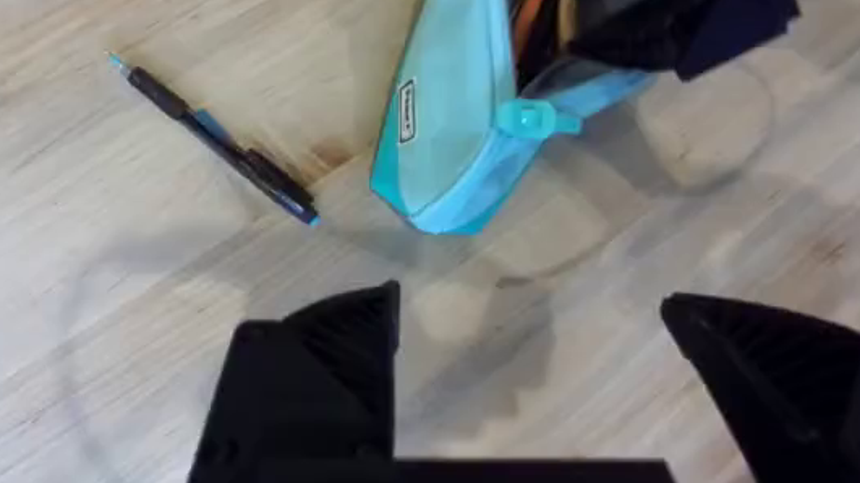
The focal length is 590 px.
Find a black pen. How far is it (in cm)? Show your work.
Position in the image: (248, 161)
Endpoints: (114, 54), (318, 217)
Size in pixels = sqrt((318 - 114)^2 + (217 - 54)^2) = 261 px
Real size ≈ 14.6 cm
Depth = focal length * real size / size in pixels = 590 * 14.6 / 261 = 33.0 cm
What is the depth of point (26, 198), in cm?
31.8
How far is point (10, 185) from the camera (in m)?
0.317
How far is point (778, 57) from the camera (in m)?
0.431
